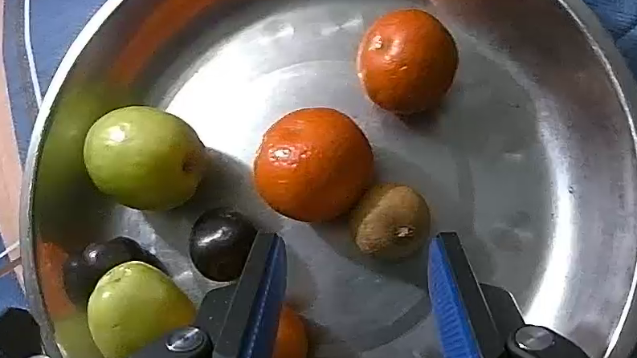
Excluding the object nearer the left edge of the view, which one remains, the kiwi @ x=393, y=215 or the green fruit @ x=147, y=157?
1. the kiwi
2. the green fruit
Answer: 1
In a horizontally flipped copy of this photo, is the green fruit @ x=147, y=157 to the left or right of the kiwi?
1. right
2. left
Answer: 1
